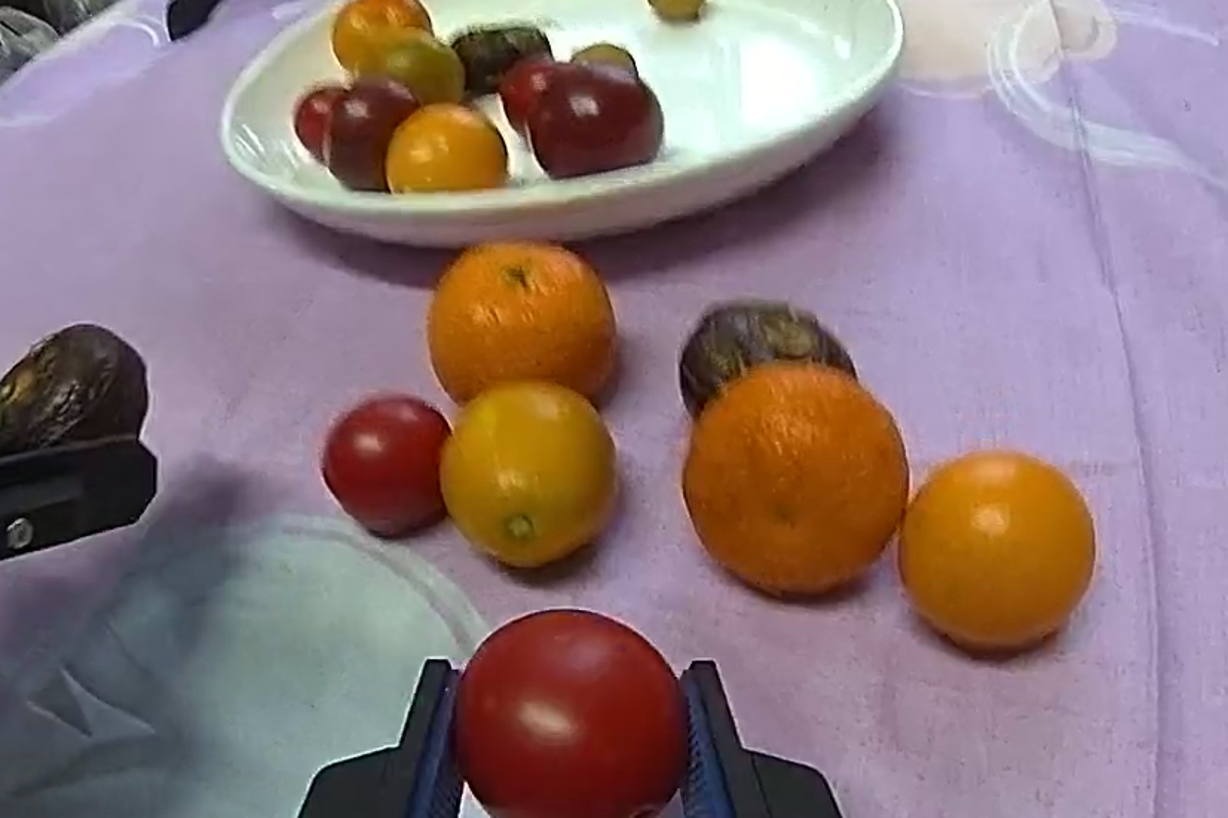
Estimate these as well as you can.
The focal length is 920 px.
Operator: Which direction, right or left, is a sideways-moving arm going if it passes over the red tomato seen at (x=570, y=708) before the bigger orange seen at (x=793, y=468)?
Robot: Right
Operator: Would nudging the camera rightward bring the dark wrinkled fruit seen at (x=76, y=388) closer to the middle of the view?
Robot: No
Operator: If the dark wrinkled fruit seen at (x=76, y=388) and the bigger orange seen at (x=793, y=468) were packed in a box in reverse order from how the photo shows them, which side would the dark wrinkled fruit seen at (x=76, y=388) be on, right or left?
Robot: Right
